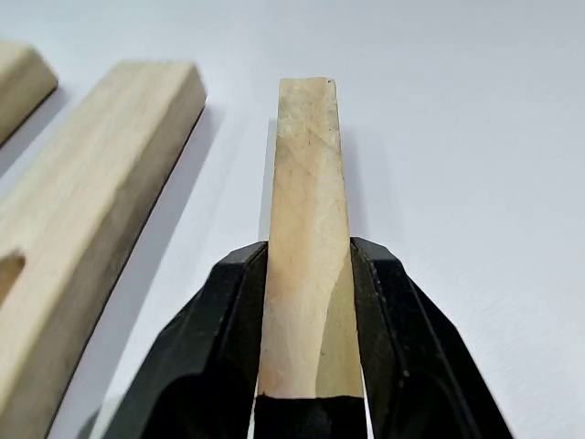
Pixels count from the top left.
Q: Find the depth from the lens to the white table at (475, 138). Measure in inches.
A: 5.4 in.
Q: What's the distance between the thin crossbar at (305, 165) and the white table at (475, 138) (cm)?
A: 9.0 cm.
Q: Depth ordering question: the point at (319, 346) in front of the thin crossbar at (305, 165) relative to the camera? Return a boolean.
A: True
